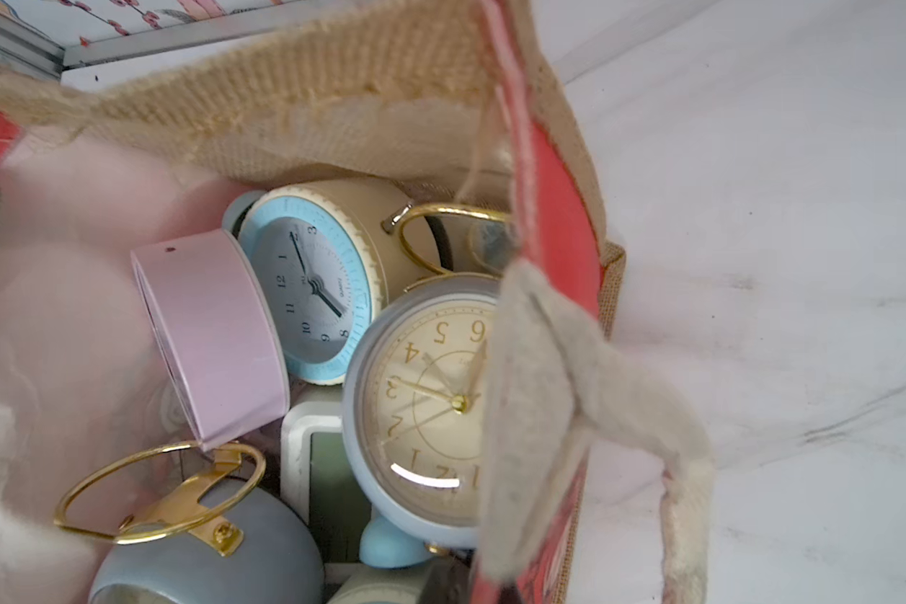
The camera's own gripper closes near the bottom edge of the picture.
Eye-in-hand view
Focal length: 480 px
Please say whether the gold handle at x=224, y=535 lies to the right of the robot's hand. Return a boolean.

false

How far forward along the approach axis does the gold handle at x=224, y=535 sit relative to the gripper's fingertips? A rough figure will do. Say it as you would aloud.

seven centimetres

